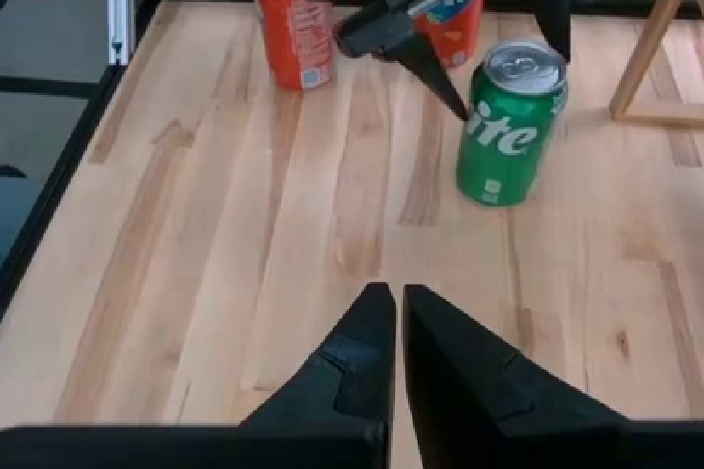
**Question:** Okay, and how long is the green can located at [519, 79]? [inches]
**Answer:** It's 4.9 inches long.

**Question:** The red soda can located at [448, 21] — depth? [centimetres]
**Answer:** About 49.2 centimetres.

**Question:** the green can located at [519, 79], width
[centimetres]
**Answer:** It's about 5.3 centimetres across.

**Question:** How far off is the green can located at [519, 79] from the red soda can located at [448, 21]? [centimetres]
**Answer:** I'd say 16.2 centimetres.

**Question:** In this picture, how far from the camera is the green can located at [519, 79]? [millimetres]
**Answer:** Maybe 355 millimetres.

